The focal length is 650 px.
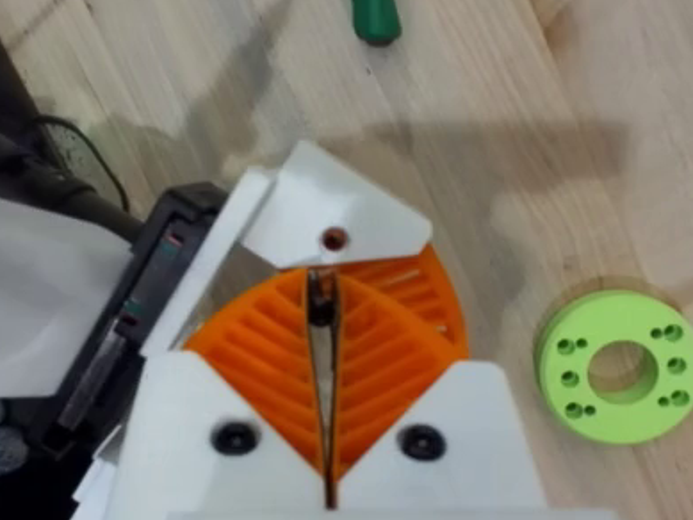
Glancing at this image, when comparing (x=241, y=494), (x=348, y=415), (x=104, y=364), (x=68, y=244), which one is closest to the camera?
(x=241, y=494)

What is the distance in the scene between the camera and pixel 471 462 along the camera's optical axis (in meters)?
0.114

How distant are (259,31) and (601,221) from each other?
22.2 centimetres

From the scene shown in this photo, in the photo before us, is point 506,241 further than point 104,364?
Yes

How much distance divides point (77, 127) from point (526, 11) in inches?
10.57

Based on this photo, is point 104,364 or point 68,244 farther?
point 104,364

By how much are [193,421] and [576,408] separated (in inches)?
12.41

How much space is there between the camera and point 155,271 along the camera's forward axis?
0.218 metres

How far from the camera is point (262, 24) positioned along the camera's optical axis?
371 millimetres

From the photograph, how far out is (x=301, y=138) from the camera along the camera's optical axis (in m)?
0.381

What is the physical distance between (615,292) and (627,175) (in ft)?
0.214

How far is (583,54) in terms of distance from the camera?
1.177 ft

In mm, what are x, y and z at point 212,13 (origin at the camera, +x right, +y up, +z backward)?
(-77, 142, -372)

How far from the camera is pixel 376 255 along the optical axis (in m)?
0.213

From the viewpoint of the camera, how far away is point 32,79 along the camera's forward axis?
0.389 meters

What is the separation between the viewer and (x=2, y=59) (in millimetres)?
379

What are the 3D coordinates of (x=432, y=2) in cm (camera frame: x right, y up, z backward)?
(4.6, 14.1, -36.1)

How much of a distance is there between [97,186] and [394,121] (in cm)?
18.6

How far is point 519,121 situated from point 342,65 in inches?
4.08

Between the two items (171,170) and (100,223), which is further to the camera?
(171,170)

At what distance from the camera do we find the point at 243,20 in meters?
0.372

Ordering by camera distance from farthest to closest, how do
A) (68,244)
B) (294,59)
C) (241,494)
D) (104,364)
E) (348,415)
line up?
(294,59) → (104,364) → (68,244) → (348,415) → (241,494)

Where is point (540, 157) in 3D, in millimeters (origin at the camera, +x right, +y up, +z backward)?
(108, 57, -371)
